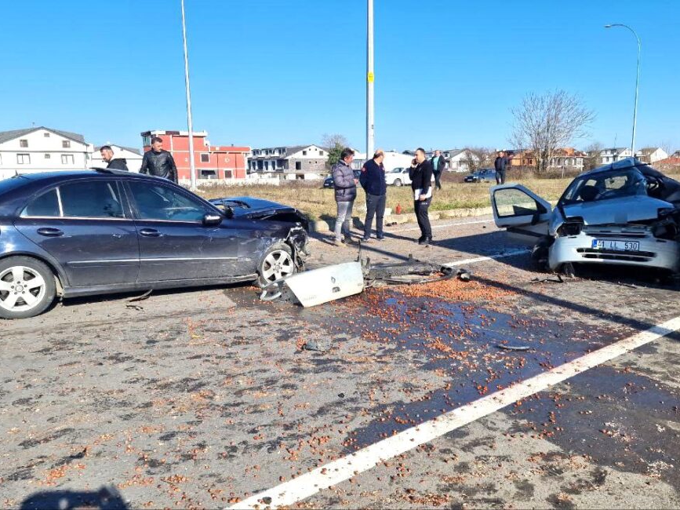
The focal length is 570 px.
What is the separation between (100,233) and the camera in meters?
6.36

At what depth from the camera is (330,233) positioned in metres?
13.2

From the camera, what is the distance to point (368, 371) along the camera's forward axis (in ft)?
15.0

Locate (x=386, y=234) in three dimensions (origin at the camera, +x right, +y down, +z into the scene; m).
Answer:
(1.06, -0.46, 13.04)

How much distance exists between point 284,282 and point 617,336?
142 inches

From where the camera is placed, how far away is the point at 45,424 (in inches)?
144

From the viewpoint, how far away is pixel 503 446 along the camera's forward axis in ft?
11.0

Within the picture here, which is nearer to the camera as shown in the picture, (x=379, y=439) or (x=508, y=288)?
(x=379, y=439)

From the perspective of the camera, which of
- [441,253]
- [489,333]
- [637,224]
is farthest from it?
[441,253]

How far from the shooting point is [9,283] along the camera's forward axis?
6.01m

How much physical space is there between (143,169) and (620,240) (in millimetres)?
8045

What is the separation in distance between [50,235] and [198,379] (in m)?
2.84

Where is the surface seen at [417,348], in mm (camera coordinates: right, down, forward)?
(699, 842, 5142)

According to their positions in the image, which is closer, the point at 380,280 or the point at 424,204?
the point at 380,280

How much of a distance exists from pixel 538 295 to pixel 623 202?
78.1 inches

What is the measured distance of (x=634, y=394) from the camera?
4093mm

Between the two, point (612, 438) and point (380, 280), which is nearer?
point (612, 438)

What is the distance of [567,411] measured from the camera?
3.81 m

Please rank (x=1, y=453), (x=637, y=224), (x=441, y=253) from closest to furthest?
(x=1, y=453), (x=637, y=224), (x=441, y=253)

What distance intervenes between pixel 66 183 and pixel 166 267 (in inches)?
56.1

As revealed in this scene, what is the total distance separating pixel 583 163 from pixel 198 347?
5348cm

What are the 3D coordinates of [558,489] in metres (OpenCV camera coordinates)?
(1.11, 1.19, 2.90)

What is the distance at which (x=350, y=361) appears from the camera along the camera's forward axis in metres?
4.81
